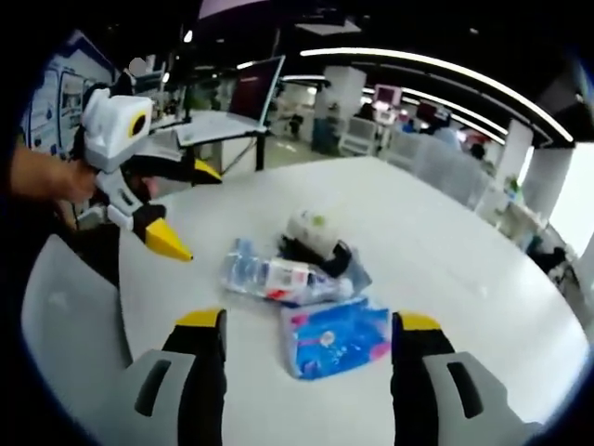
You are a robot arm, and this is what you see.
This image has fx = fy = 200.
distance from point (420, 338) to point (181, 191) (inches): 23.1
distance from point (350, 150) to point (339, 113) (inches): 50.6
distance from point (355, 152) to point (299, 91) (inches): 118.1
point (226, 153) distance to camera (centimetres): 167.7
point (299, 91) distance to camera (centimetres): 421.9
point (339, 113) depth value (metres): 3.378
